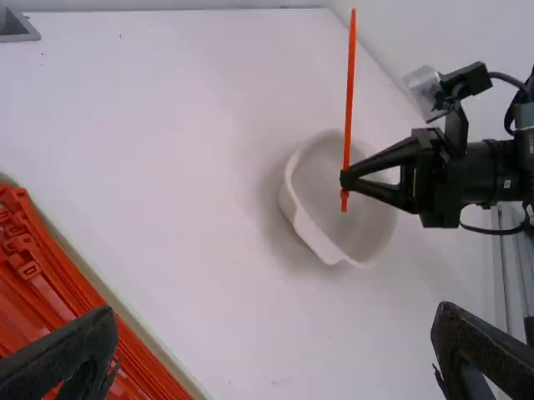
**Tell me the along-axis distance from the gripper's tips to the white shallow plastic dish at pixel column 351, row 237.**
Around 27.0 centimetres forward.

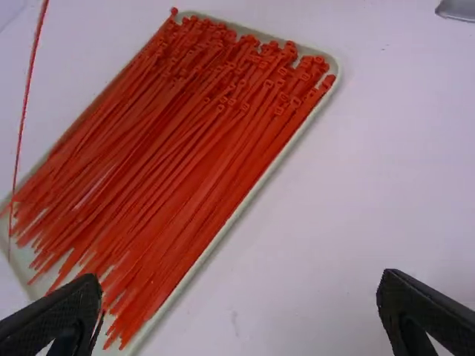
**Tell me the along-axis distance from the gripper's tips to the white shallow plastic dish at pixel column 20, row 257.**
Around 18.1 centimetres forward.

